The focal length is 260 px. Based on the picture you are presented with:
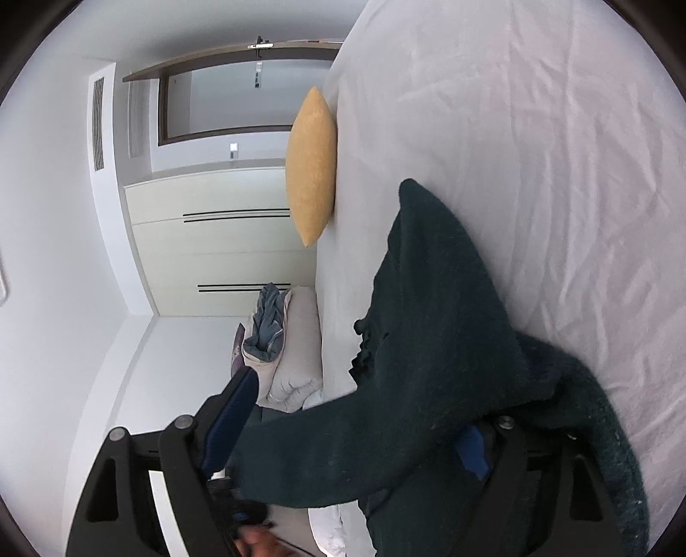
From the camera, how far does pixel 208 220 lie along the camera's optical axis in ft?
6.712

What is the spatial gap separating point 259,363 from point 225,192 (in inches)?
59.43

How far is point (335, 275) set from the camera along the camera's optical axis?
68.1 cm

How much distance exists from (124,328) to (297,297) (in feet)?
7.825

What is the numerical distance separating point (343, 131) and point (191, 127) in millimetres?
3374

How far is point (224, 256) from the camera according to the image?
2258 mm

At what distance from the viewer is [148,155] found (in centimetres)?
196.8

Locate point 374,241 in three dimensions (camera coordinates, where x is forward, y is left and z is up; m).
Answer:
(0.324, -0.037, 0.067)

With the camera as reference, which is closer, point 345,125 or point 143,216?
point 345,125

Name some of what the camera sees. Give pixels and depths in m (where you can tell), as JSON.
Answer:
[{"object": "dark green knitted garment", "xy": [432, 342]}, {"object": "doorway", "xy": [222, 103], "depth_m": 2.436}, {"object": "blue-grey cloth", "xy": [267, 317], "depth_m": 1.393}, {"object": "pale wardrobe", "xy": [206, 239], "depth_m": 2.133}, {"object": "yellow cushion", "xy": [311, 166], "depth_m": 0.575}, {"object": "white bed sheet", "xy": [536, 171], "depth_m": 0.074}]

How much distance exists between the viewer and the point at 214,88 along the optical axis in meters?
2.281

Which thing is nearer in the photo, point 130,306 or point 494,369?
point 494,369

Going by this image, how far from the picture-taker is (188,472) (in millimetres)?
47

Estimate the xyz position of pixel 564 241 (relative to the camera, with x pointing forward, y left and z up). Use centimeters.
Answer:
(6.7, -7.7, 1.9)

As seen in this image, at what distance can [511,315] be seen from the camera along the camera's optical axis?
99 millimetres

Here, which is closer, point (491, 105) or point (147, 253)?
point (491, 105)

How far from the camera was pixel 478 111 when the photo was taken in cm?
9.8

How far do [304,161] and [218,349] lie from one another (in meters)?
2.178
